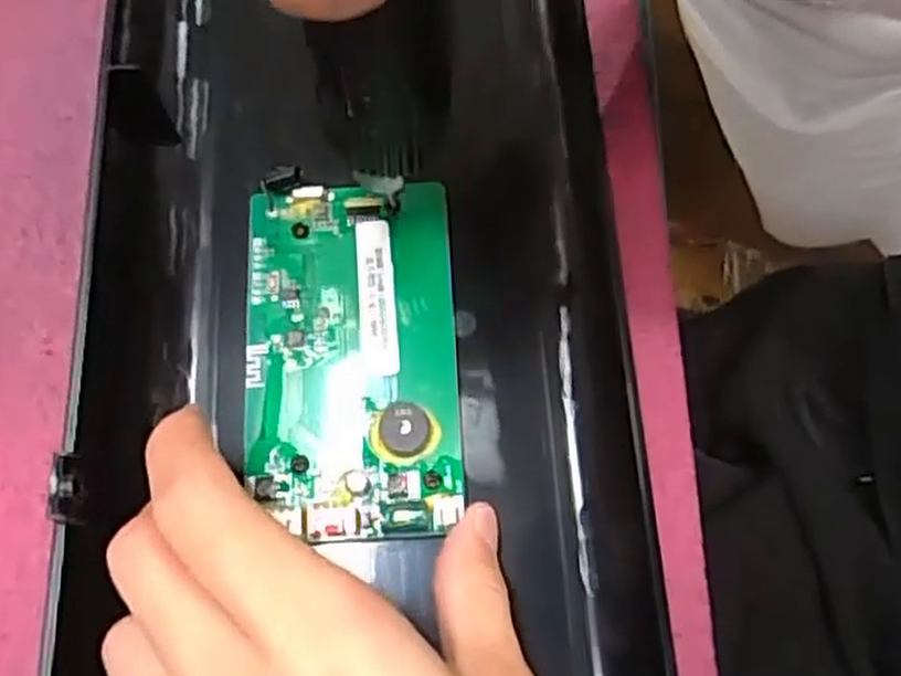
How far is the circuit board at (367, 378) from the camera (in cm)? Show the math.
Opposite edges: (360, 175), (357, 539)
Actual size: about 10.5 cm
Size in pixels = sqrt((360 - 357)^2 + (539 - 175)^2) = 364 px
Focal length: about 870 px
Distance = focal length * actual size / size in pixels = 870 * 10.5 / 364 = 25.1 cm
